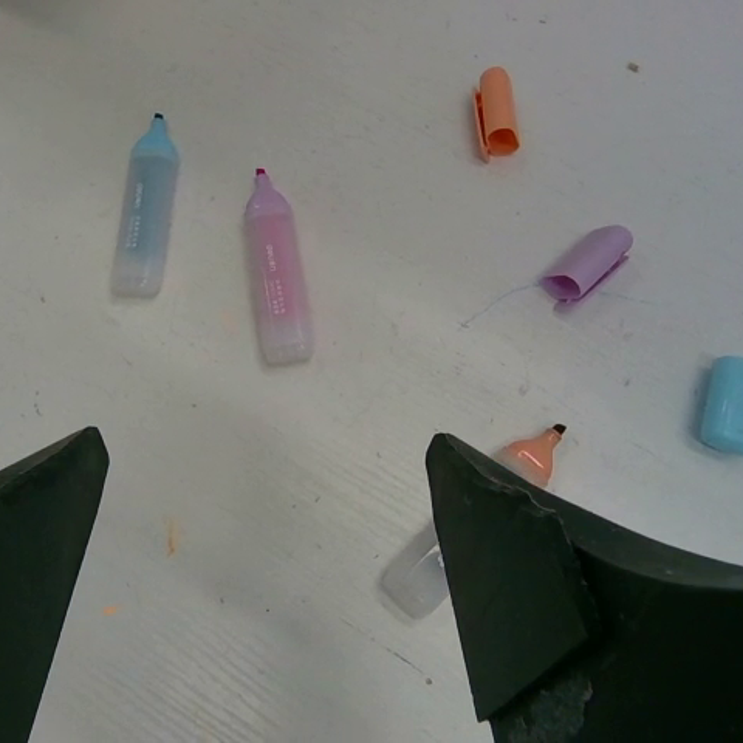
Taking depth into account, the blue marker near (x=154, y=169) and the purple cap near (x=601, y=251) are 0.218 meters apart.
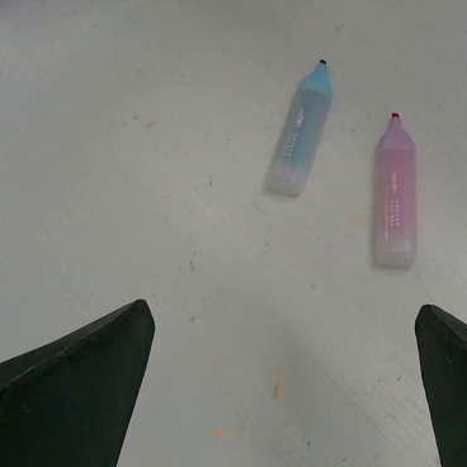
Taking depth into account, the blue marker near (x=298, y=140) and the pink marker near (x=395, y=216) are 0.079 meters apart.
